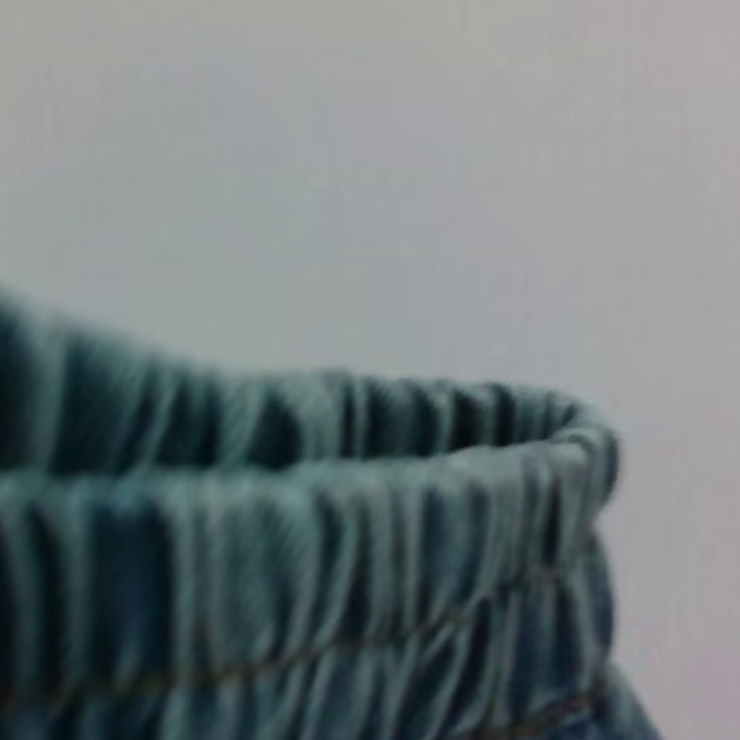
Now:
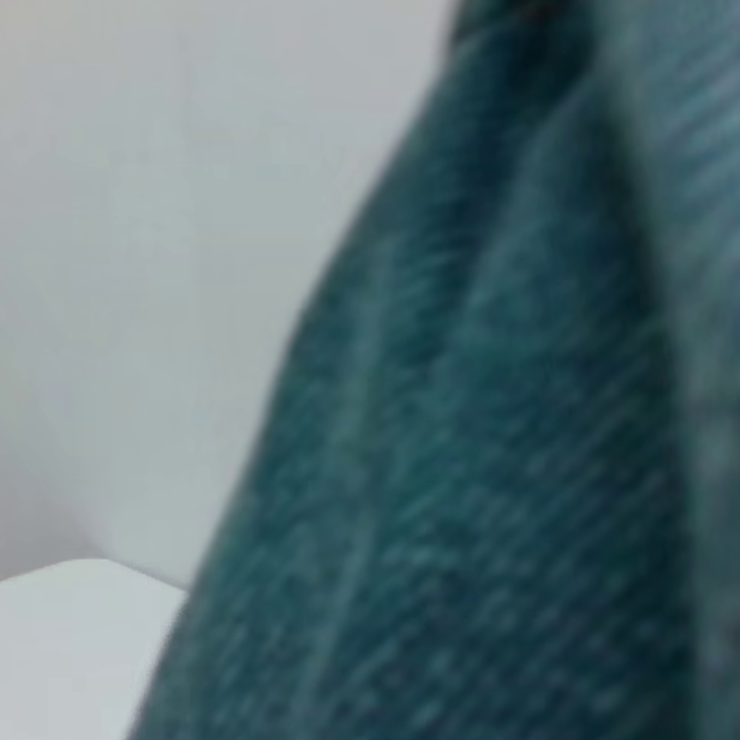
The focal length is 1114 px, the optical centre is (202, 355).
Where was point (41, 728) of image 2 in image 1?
out of view
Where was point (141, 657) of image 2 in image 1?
out of view
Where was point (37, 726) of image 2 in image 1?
out of view
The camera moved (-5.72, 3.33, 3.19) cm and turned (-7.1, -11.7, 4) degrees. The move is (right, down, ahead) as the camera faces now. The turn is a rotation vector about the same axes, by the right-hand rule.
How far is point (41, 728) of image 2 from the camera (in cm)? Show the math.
Same point in image 1: out of view, so can't triangulate
Depth ≈ 55.2 cm
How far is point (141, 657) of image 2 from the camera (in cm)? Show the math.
Same point in image 1: out of view, so can't triangulate
Depth ≈ 62.0 cm
